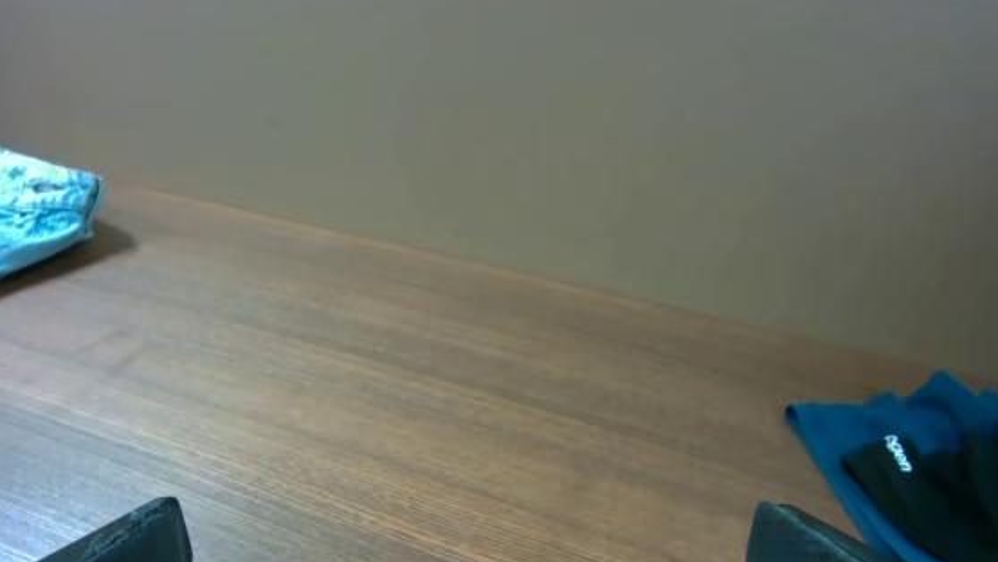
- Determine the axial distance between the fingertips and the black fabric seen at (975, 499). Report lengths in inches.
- Around 8 in to go.
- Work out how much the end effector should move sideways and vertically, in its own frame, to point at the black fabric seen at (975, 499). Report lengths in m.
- You'd move 0.31 m to the right and 0.19 m down.
